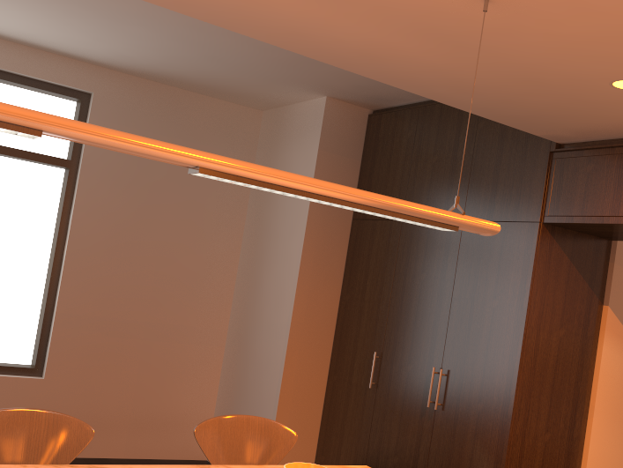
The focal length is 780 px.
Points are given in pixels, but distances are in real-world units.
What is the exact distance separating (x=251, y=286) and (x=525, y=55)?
383cm

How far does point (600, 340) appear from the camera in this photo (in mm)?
4618

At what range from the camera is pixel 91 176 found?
6125 millimetres

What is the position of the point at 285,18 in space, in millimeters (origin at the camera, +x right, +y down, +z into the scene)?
(-101, -833, 3063)

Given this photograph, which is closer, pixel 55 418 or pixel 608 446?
pixel 55 418

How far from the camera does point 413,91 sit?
3.78m

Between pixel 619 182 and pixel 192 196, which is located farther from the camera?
pixel 192 196

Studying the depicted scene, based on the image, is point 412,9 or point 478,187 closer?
point 412,9

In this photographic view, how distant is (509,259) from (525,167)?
1.79 feet

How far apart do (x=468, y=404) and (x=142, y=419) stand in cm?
292

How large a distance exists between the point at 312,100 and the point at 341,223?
97 centimetres

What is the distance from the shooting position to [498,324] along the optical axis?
4.49 m

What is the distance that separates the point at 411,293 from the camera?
5.23 meters

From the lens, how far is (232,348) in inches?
257

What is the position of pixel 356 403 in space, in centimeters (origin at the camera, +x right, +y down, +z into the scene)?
(32, 121, 556)

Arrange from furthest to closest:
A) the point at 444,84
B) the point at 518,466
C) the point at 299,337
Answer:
the point at 299,337
the point at 518,466
the point at 444,84

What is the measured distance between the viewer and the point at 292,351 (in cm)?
578

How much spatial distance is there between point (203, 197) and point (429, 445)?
2.87m

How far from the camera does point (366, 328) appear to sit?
5613 mm

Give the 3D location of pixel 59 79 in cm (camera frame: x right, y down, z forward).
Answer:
(-188, -115, 601)

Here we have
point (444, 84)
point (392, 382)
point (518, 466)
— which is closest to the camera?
point (444, 84)

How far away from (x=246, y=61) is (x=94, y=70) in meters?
1.49

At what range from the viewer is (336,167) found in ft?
19.5
